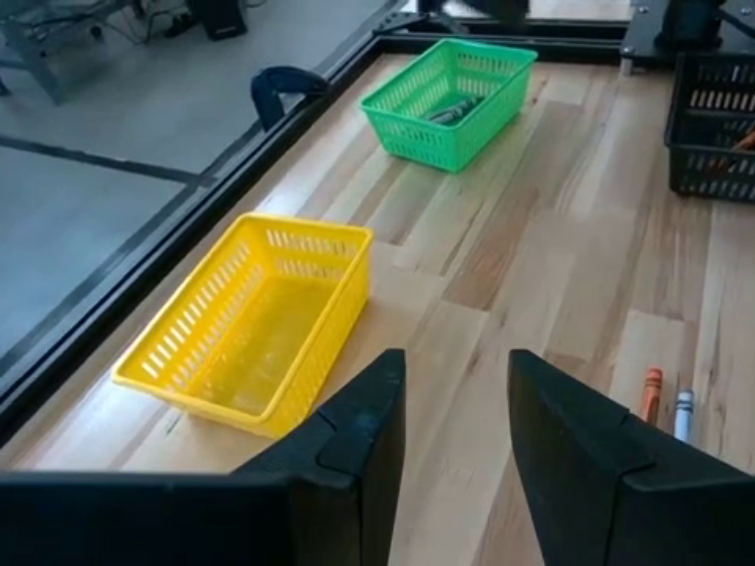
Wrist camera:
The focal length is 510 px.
Does the grey-white crayon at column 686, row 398 appear somewhere other than left of the photo's centre?
(A) yes
(B) no
(A) yes
Coming at the grey-white crayon from the side opposite the gripper: is that from the left or right in the image?
(A) right
(B) left
(A) right
